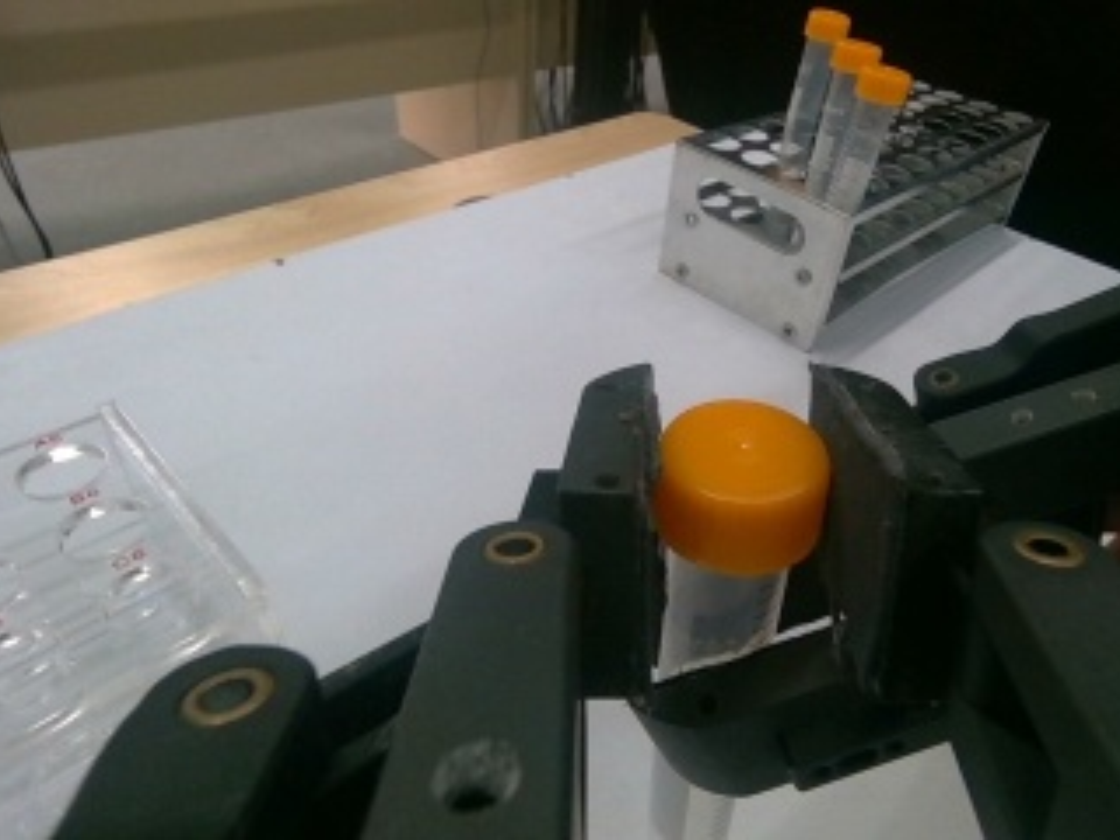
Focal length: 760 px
the orange cap located at column 743, row 460 real width: 2.0 cm.
the orange cap located at column 743, row 460 depth estimate: 9.6 cm.
